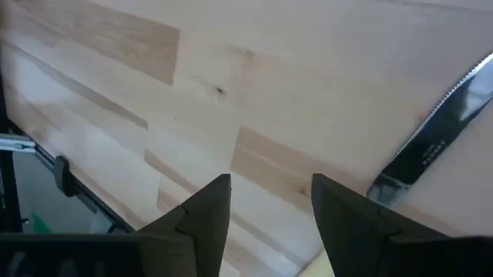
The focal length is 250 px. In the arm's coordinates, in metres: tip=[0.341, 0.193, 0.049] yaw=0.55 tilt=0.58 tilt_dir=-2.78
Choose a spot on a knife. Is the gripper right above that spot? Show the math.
Knife: pixel (467, 97)
Spot straight below the gripper: (316, 148)
Gap right in the image ≈ 0.068 m
Gap up in the image ≈ 0.036 m
Image right, in the arm's axes = (cos(yaw), sin(yaw)) = (cos(0.55), sin(0.55)) = (0.853, 0.523)
Image up, in the arm's axes = (-sin(yaw), cos(yaw)) = (-0.523, 0.853)
Move = gap right · image right + gap up · image up = 0.068 · (0.853, 0.523) + 0.036 · (-0.523, 0.853) = (0.039, 0.066) m
New position = tip + move = (0.341, 0.193) + (0.039, 0.066) = (0.380, 0.259) m
Distance to move = √(0.039² + 0.066²) = 0.077 m
Lined up (within 0.02 m)? 0.077 ≥ 0.02, so no
